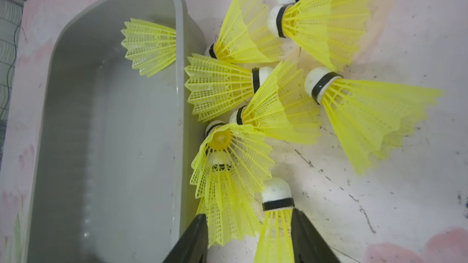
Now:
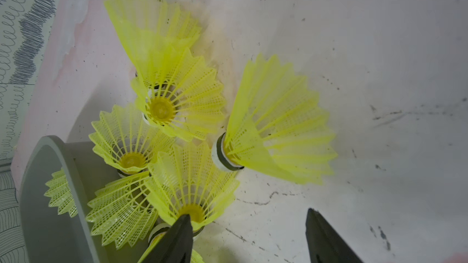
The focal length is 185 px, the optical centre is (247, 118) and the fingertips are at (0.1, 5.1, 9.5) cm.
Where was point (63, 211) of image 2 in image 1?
[130, 57]
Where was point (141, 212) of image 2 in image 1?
[228, 98]
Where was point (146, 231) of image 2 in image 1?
[216, 115]
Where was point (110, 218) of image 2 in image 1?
[205, 84]
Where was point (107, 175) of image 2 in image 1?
[197, 48]
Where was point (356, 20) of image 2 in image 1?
out of view
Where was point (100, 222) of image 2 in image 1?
[196, 80]
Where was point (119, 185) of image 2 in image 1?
[219, 62]
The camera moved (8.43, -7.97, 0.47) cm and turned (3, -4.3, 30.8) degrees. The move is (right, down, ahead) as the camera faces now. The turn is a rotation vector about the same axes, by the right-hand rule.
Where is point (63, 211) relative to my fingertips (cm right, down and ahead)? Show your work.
Same point in image 1: (130, 57)
Lens distortion: small, but non-square pixels can throw off triangulation
Estimated depth ≈ 20.9 cm
Right of the camera ≈ -21.0 cm
Down from the camera ≈ 9.9 cm
From the fingertips = (right, down, depth) - fingertips = (-21.0, 9.9, 20.9) - (0.1, 5.1, 9.5) = (-21.1, 4.8, 11.4) cm
Would the fingertips close on that exact spot? no
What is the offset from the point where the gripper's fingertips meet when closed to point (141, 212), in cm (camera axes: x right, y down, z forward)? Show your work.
Same point in image 1: (228, 98)
Lens distortion: small
Corrected for the turn = (228, 98) rotated by (-3, 4.3, -30.8) degrees = (236, 116)
Disparity in y = 116 - 212 = -96 px
Pixels from centre = 116 - 118 = -2 px
Depth = (focal length · move down - pixels from centre · move ahead) / disparity = (185 · (-7.97) - (-2) · 0.47) / (-96) = (-1474.45 - (-0.94)) / (-96) = -1473.51 / (-96) = 15.3 cm
Right of the camera ≈ -8.8 cm
Down from the camera ≈ 7.3 cm
From the fingertips = (right, down, depth) - fingertips = (-8.8, 7.3, 15.3) - (0.1, 5.1, 9.5) = (-8.9, 2.2, 5.8) cm
Would the fingertips close on that exact spot? no
